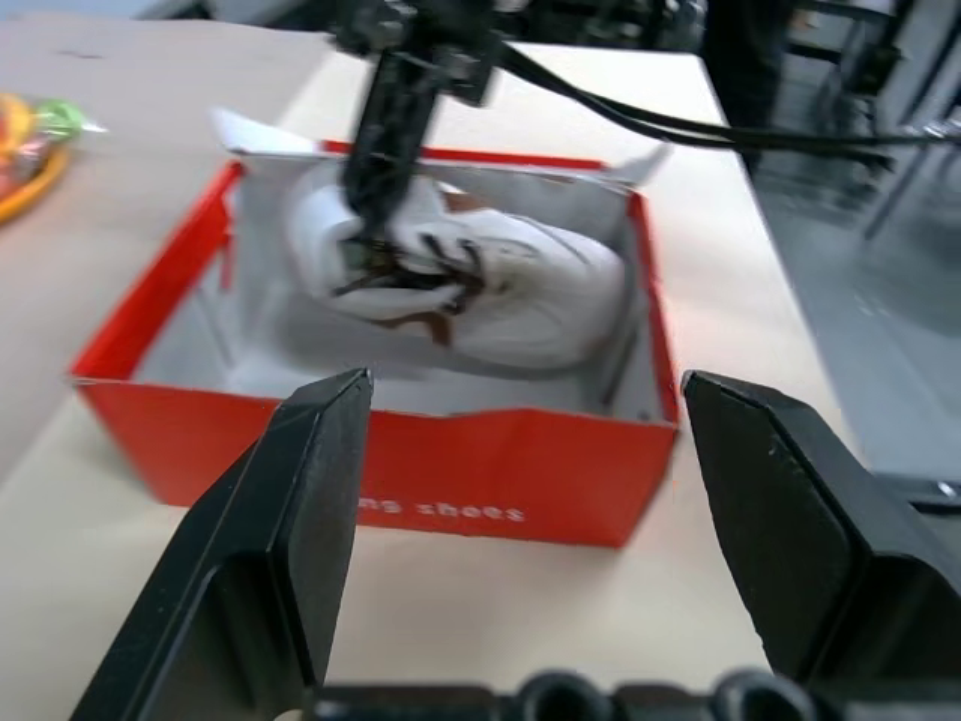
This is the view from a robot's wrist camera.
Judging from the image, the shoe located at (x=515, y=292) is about 14.2 centimetres long.
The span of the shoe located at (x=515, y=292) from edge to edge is 6.1 centimetres.
